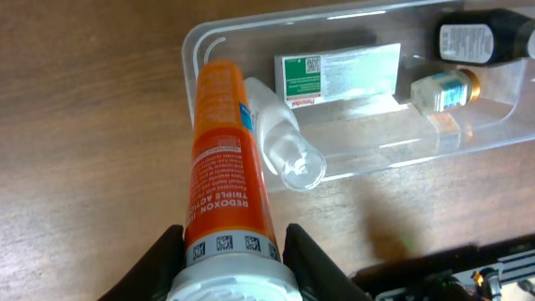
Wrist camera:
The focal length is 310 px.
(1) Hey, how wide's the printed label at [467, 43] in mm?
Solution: Around 34 mm
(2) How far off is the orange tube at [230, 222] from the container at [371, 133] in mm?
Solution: Around 322 mm
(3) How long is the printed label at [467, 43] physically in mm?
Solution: Around 51 mm
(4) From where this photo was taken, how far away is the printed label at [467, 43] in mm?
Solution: Around 287 mm
